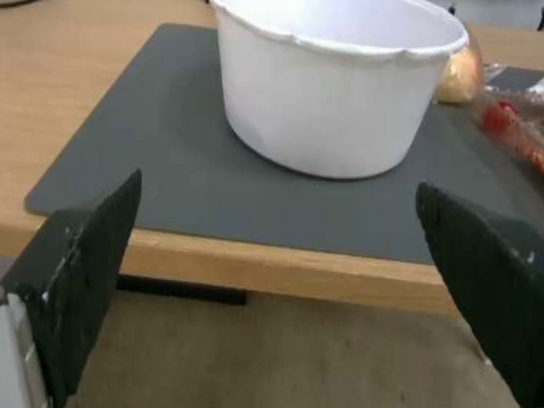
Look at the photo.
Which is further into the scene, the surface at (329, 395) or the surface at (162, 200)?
the surface at (329, 395)
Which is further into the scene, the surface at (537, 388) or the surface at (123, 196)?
the surface at (123, 196)
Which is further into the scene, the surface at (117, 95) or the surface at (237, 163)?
the surface at (117, 95)
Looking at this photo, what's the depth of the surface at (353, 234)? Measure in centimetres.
27.7 cm
